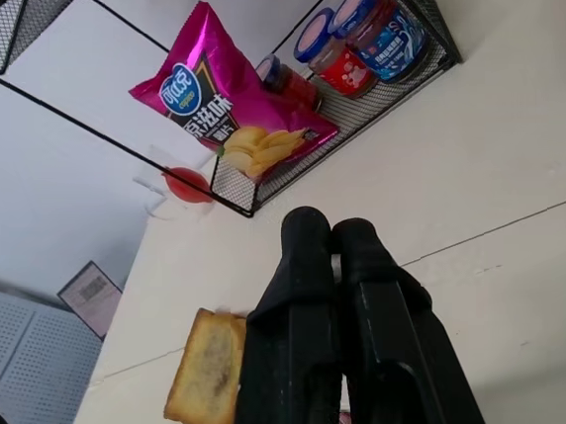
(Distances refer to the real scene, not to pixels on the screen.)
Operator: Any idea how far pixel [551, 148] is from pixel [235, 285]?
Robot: About 32.9 cm.
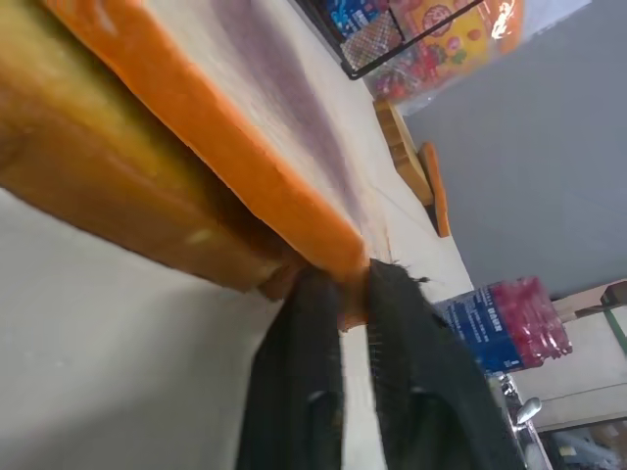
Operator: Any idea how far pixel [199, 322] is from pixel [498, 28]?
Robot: About 53.8 cm.
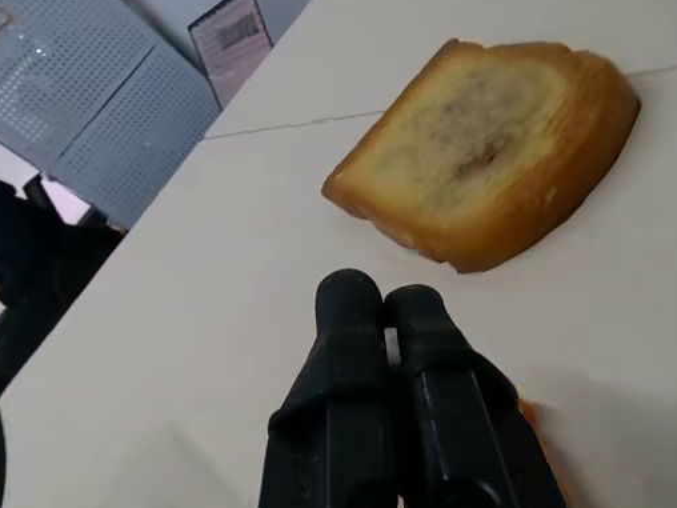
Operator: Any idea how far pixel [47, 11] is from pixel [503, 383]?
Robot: About 151.8 cm.
